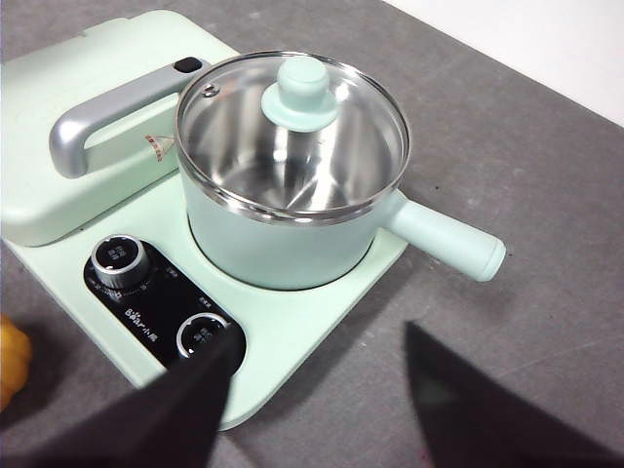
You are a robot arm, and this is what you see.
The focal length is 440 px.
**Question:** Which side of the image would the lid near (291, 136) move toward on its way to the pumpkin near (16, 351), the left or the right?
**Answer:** Left

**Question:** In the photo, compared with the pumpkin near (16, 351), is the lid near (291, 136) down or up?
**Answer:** Up

